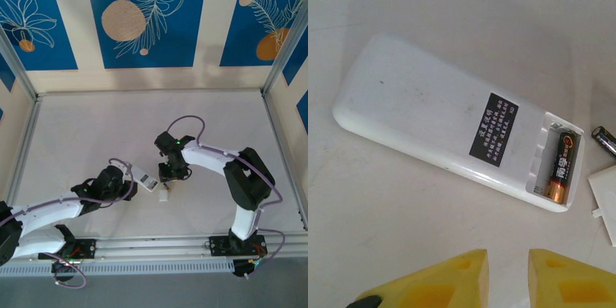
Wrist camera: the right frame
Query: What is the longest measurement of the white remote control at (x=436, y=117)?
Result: 0.131 m
